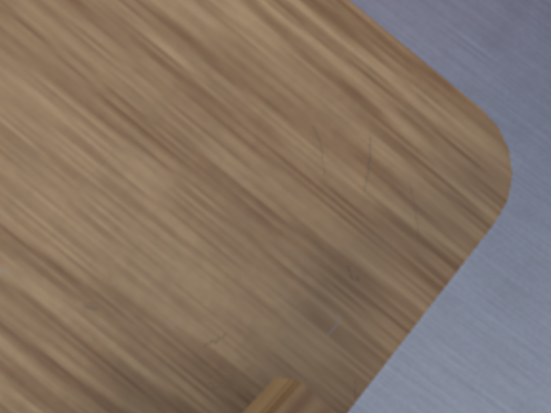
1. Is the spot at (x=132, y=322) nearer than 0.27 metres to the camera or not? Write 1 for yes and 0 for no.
1
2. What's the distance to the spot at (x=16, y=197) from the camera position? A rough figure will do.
I'd say 0.15 metres.
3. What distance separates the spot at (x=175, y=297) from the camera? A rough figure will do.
Roughly 0.16 metres from the viewpoint.
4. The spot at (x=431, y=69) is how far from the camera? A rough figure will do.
That's 0.17 metres.
